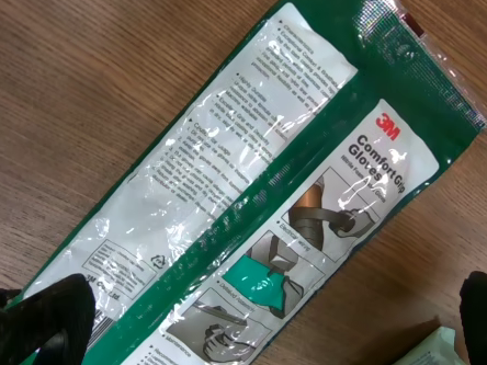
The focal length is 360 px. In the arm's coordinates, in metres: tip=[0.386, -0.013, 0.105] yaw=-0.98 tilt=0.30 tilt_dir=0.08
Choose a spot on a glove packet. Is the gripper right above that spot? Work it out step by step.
Glove packet: at (257, 179)
Going straight down, the gripper lands at: (251, 194)
Gap right in the picture ≈ 0.003 m
Gap up in the picture ≈ 0.009 m
Picture right, in the arm's axes = (cos(yaw), sin(yaw)) = (cos(-0.98), sin(-0.98)) = (0.557, -0.830)
Picture up, in the arm's axes = (-sin(yaw), cos(yaw)) = (0.830, 0.557)
Move = gap right × picture right + gap up × picture up = 0.003 × (0.557, -0.830) + 0.009 × (0.830, 0.557) = (0.009, 0.003) m
Goal = tip + move = (0.386, -0.013) + (0.009, 0.003) = (0.395, -0.010) m
Length of the move = √(0.009² + 0.003²) = 0.009 m
Lined up (within 0.02 m)? 0.009 < 0.02, so yes
